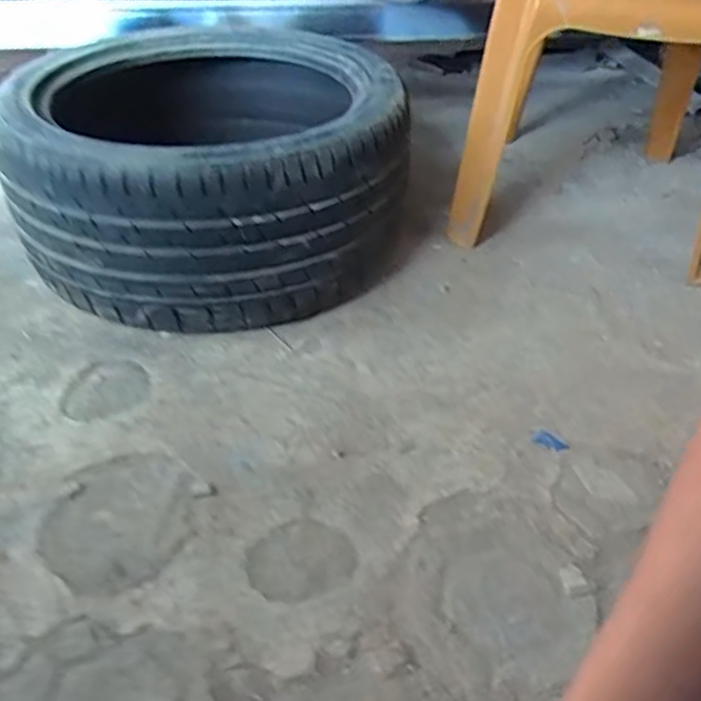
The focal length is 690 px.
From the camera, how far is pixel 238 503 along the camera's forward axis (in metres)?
0.75

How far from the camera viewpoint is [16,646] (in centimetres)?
62.5

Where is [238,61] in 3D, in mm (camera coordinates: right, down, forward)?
(-205, -533, 1261)

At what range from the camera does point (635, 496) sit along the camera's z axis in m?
0.77

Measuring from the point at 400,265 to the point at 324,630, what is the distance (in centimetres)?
63.6

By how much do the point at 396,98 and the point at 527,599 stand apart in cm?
67.4

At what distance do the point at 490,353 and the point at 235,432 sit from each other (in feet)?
1.24

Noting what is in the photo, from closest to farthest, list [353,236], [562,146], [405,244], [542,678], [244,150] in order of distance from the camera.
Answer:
[542,678] → [244,150] → [353,236] → [405,244] → [562,146]

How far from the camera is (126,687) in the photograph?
600 millimetres

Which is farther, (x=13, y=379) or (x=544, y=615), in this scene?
(x=13, y=379)

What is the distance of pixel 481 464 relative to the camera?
2.659ft

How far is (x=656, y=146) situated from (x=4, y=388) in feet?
4.12

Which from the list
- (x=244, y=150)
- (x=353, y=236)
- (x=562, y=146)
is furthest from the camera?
(x=562, y=146)

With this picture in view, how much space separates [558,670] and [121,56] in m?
1.10

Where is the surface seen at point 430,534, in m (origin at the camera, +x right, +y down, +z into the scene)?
(0.085, 0.196, 0.740)

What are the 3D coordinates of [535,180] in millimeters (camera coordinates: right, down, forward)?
(365, -335, 1340)

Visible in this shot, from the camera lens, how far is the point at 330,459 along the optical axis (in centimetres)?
81.3

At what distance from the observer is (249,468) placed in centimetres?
79.4

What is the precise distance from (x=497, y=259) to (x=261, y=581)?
69.5 cm

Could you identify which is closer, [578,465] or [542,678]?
[542,678]

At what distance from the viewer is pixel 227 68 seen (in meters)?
1.25

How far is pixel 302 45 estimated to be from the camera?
1203mm

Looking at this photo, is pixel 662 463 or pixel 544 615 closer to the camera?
pixel 544 615
